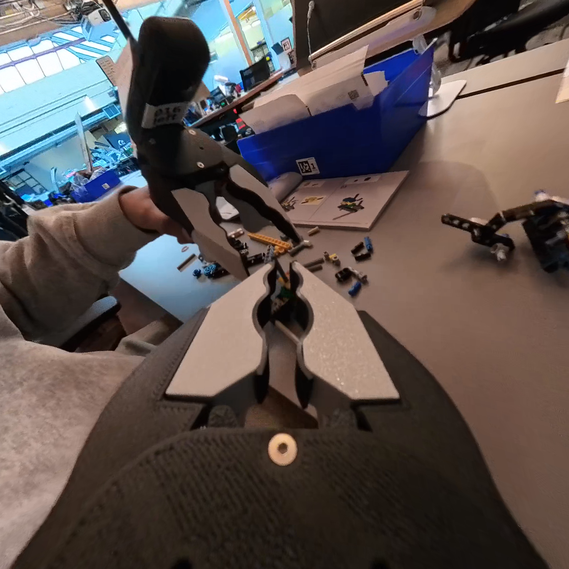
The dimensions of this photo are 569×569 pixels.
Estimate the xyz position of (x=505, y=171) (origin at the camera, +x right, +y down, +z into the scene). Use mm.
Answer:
(234, -119, 253)

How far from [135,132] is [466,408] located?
0.324 metres

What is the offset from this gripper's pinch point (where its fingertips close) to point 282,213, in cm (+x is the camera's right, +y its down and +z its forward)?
(-0.2, -5.7, 8.8)

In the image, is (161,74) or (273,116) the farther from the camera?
(273,116)

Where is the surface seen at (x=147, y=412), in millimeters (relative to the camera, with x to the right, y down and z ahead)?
(-34, 32, 60)

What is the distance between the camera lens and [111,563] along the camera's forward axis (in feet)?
0.121

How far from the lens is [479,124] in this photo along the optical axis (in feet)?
1.122

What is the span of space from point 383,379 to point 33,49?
737.1cm

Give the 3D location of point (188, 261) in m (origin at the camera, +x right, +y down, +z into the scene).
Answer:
(-0.169, -0.041, 0.420)

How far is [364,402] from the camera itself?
0.063 m

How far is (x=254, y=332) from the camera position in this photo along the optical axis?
0.274ft

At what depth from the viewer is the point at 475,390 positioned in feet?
0.456

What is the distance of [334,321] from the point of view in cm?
8.9

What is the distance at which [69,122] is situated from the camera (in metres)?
4.655

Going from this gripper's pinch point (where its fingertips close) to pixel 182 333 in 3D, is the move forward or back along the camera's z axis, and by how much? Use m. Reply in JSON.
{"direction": "back", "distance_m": 0.069}

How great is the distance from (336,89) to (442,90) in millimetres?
346

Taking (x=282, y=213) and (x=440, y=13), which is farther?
(x=440, y=13)

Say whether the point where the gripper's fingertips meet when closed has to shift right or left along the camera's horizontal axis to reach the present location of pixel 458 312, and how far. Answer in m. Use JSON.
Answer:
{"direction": "right", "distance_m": 0.126}

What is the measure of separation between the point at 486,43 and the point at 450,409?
2464 mm

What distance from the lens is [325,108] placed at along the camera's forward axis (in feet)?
1.076

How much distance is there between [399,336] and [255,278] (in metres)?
0.125

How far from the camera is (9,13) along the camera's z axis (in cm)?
383.2

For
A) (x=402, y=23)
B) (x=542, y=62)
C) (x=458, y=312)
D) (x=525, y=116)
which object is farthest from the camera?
(x=542, y=62)

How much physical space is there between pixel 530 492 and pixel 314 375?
0.412ft

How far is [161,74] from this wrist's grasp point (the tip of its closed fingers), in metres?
0.154

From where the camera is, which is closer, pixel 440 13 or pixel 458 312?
pixel 458 312

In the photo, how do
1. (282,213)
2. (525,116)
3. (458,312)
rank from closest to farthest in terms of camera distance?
(458,312) → (282,213) → (525,116)
